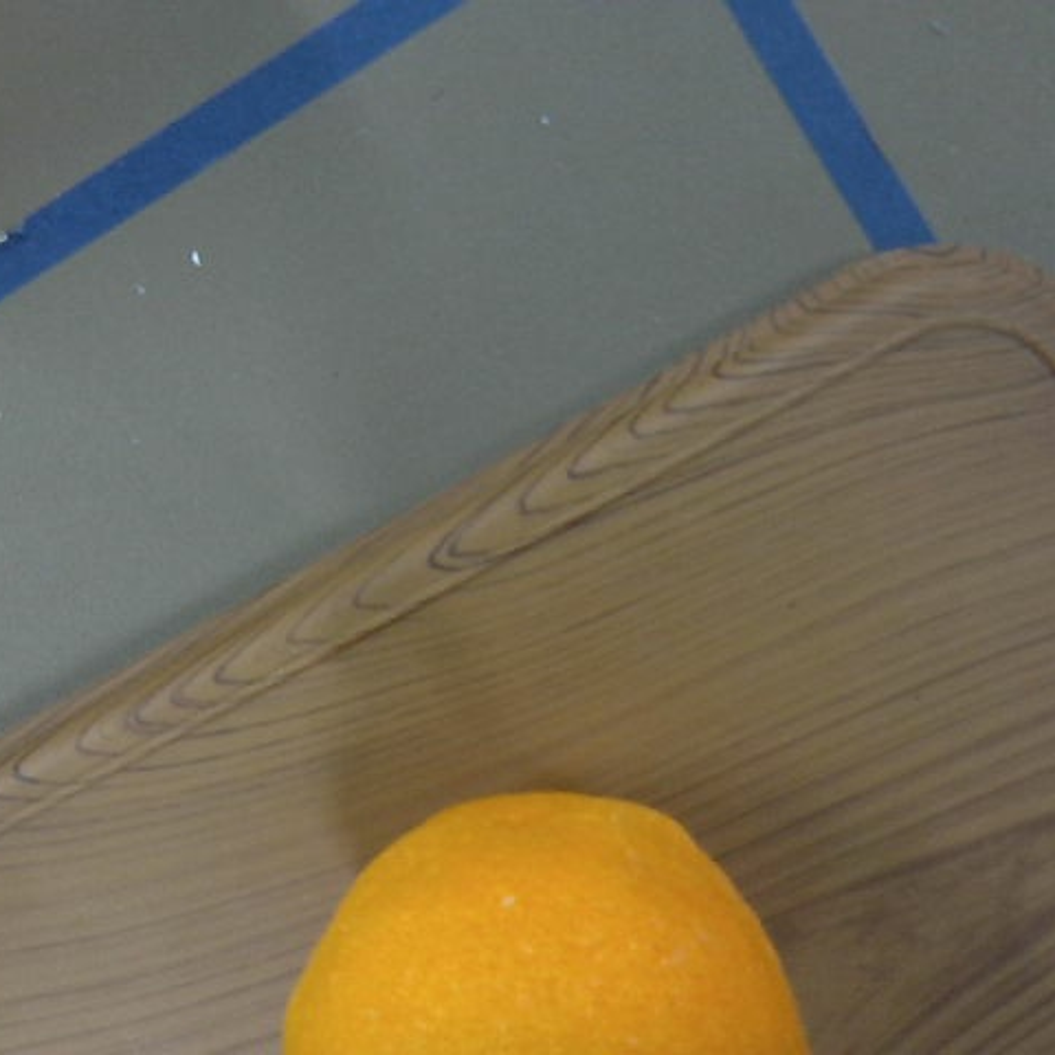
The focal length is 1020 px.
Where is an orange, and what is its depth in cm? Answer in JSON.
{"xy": [546, 922], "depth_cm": 12.6}
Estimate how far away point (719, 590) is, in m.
0.170
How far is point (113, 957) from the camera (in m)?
0.177
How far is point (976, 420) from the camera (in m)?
0.167
